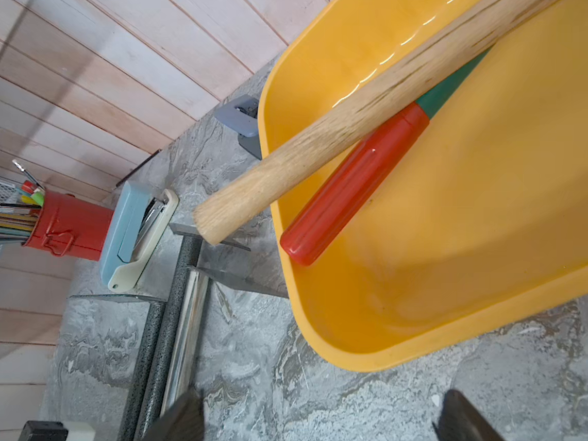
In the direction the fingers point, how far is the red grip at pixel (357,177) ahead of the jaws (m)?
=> 0.128
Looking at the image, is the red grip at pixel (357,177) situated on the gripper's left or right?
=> right
